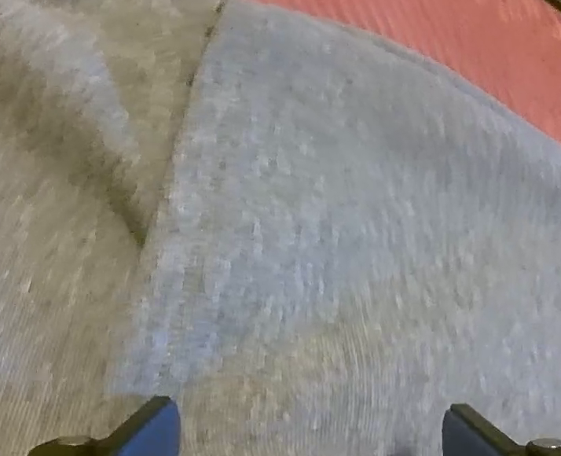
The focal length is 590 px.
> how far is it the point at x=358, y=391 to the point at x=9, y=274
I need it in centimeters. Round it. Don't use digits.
eleven centimetres
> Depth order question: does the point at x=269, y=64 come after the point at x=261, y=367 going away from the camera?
yes
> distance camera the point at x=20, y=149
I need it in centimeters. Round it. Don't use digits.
seventeen centimetres
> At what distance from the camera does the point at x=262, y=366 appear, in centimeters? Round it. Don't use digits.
sixteen centimetres
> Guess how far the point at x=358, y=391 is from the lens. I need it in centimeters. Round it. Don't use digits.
seventeen centimetres
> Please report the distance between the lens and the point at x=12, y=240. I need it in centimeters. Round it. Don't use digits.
fifteen centimetres
